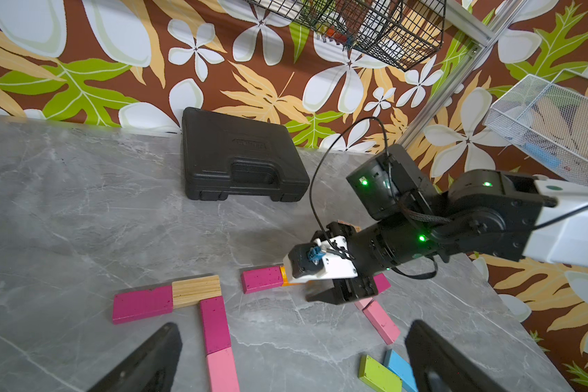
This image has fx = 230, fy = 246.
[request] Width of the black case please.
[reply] Approx. 0.227 m.
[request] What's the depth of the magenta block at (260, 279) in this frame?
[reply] Approx. 0.349 m.
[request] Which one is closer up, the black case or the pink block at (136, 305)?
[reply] The pink block.
